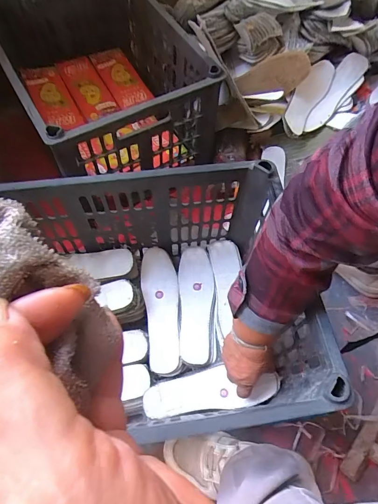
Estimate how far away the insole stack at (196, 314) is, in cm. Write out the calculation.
Opposite edges: (196, 246), (199, 367)
Actual size ≈ 23.4 cm
Apparent size = √((199 - 196)² + (367 - 246)²) = 121 px
Focal length ≈ 330 px
Distance from the camera = focal length × actual size / apparent size = 330 × 23.4 / 121 = 63.8 cm
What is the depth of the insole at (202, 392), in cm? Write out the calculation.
Opposite edges: (143, 397), (280, 380)
Actual size ≈ 22.9 cm
Apparent size = √((280 - 143)² + (397 - 380)²) = 138 px
Distance from the camera = focal length × actual size / apparent size = 330 × 22.9 / 138 = 54.8 cm
